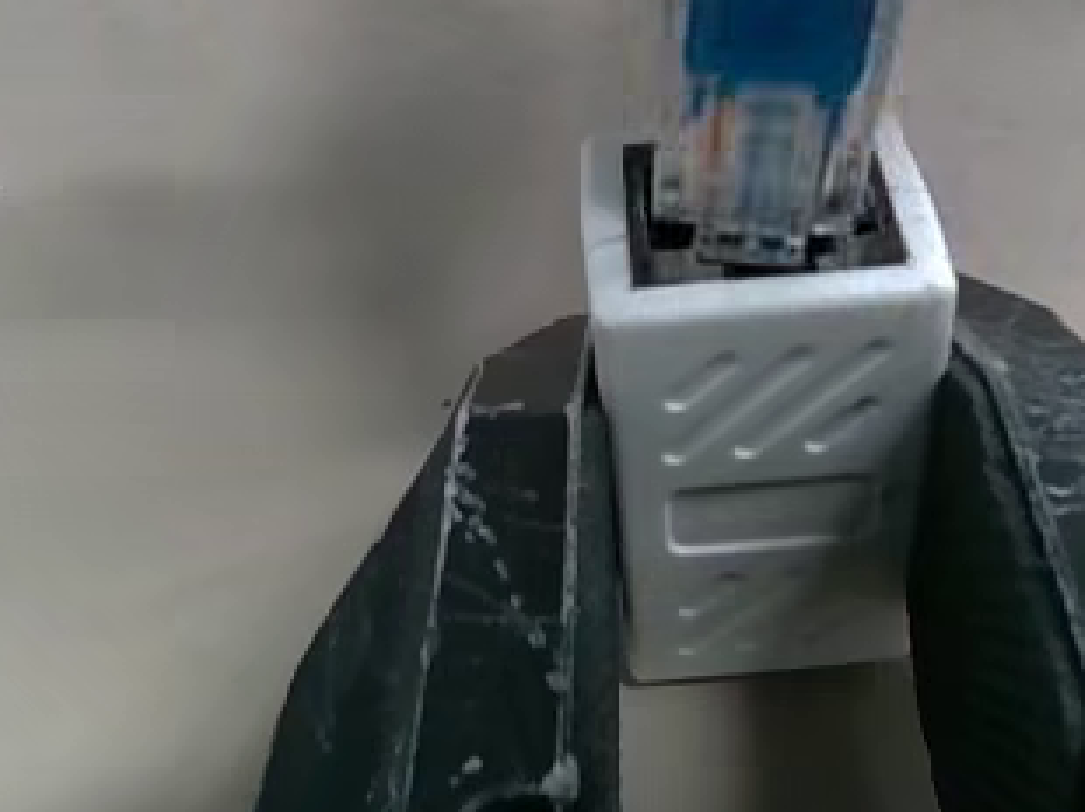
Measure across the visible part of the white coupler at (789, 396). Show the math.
Real size ≈ 1.9 cm
Opposite edges: (610, 414), (934, 383)
Size in pixels = sqrt((934 - 610)^2 + (414 - 383)^2) = 325 px
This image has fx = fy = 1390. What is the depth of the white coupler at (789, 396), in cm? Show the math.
Depth = focal length * real size / size in pixels = 1390 * 1.9 / 325 = 8.1 cm
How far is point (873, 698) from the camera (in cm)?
9.1
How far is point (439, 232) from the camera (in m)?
0.116
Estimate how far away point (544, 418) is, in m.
0.078
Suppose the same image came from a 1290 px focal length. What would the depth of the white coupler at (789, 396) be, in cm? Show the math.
Depth = focal length * real size / size in pixels = 1290 * 1.9 / 325 = 7.5 cm
